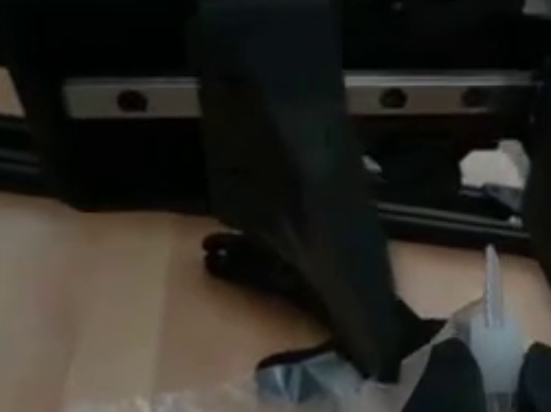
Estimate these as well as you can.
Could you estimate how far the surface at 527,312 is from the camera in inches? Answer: 20.5 inches
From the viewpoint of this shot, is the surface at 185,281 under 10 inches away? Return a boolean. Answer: False
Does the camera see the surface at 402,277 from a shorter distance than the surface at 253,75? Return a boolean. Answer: False
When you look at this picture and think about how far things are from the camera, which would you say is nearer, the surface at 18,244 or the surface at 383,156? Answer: The surface at 383,156
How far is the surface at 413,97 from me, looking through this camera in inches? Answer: 6.7 inches
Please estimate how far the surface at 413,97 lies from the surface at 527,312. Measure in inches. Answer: 15.8 inches
